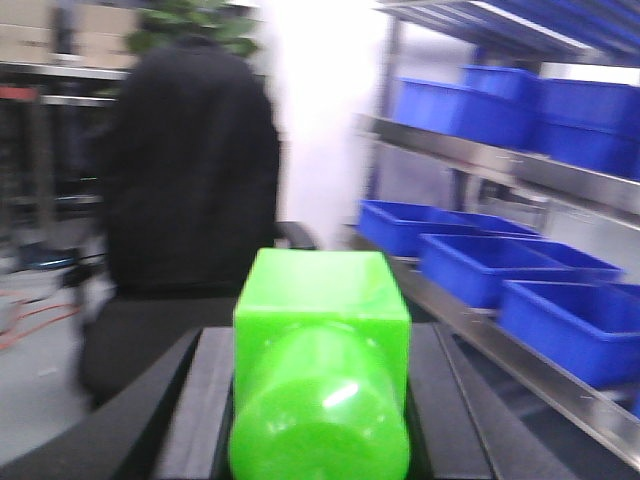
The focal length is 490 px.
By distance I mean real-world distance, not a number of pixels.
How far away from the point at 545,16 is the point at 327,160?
1.06 m

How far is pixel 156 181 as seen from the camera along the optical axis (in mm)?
1469

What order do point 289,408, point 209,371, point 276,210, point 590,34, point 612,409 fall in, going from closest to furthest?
point 289,408
point 209,371
point 612,409
point 276,210
point 590,34

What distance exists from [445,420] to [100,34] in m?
2.71

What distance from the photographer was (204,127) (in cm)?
147.8

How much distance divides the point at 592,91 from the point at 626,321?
2.691ft

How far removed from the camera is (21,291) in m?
2.11

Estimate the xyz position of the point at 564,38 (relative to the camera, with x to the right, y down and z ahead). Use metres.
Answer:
(1.073, -0.755, 2.089)

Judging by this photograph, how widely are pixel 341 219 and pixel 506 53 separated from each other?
1128 mm

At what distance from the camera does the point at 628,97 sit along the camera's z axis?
5.597 ft

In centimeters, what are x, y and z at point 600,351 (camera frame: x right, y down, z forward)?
(77.6, 35.5, 132.4)

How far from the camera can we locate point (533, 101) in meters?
2.06

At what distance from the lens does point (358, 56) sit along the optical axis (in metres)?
2.29

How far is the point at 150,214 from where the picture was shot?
1464 millimetres

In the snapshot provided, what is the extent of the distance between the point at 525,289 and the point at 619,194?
0.41 m

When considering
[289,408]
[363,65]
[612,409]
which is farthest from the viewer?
[363,65]

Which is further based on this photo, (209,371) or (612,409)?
(612,409)

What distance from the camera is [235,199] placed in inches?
60.04

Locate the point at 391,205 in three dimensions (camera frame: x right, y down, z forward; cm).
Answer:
(39.1, -6.0, 232.8)

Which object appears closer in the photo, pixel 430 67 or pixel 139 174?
pixel 139 174

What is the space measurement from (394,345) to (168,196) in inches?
57.43

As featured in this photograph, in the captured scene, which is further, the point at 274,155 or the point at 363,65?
the point at 363,65

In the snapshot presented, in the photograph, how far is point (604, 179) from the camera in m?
1.27
